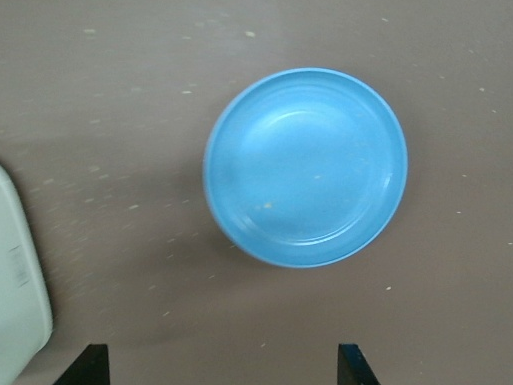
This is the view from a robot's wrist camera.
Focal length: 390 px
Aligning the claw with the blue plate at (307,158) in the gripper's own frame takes 3 inches right and 4 inches up.
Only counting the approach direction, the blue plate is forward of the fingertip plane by 9 inches.
